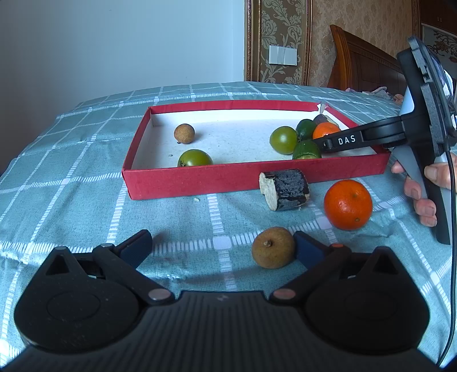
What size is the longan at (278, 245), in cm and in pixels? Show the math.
Physical span ≈ 2.8 cm
Edges: (252, 256), (294, 240)
Span in the image = √((294 - 252)² + (256 - 240)²) = 45 px
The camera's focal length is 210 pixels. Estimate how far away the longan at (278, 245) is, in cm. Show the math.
Distance = focal length · physical span / span in the image = 210 · 2.8 / 45 = 13.1 cm
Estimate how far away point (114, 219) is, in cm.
17.1
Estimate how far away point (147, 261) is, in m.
0.138
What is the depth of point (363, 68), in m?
1.055
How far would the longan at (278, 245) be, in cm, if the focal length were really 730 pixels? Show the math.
Distance = focal length · physical span / span in the image = 730 · 2.8 / 45 = 45.4 cm
